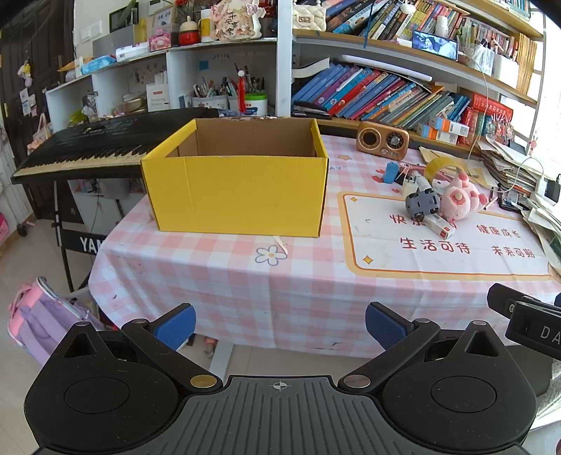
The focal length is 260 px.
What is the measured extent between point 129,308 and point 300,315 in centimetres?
31.4

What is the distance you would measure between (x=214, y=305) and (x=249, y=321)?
5.7 centimetres

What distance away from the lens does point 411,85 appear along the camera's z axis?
656 millimetres

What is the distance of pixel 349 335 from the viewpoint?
359mm

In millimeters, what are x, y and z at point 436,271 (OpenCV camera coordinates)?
(209, 40, 309)

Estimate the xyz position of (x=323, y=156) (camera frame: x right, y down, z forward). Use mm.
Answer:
(50, -103, 302)

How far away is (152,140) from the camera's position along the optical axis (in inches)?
25.02

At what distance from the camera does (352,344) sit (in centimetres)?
37.6

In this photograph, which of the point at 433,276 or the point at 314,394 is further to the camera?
the point at 433,276

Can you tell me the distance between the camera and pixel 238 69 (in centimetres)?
83.8

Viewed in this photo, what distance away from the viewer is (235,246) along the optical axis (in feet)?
1.106

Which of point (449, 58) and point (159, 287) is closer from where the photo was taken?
point (159, 287)

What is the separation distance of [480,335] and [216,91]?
99.4 centimetres

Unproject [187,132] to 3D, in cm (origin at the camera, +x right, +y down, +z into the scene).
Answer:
(-16.6, -19.2, 41.0)

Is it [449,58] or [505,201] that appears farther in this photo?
[449,58]

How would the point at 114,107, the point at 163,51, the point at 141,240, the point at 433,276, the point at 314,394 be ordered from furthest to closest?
the point at 114,107 → the point at 163,51 → the point at 141,240 → the point at 433,276 → the point at 314,394

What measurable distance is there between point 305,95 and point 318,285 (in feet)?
2.236

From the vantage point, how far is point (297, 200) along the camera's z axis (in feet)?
1.044

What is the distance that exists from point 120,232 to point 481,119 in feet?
3.677

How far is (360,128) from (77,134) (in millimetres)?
1012

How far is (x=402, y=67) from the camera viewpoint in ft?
2.016

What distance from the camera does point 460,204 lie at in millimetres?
364

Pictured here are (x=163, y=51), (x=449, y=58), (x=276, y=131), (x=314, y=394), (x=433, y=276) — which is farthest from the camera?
(x=163, y=51)
